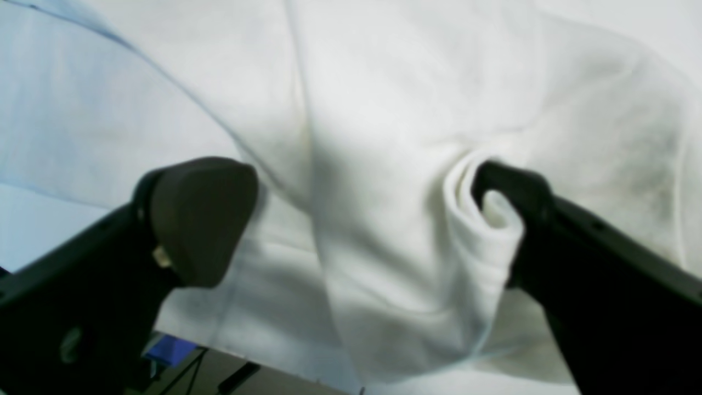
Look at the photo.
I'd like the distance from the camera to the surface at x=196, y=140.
15.8 centimeters
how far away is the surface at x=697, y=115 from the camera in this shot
11.0 centimeters
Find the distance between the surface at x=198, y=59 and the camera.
14.6 centimeters
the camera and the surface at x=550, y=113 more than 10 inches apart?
No
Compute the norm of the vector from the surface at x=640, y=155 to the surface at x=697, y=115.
2.2 centimeters
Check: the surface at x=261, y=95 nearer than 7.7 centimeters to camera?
No
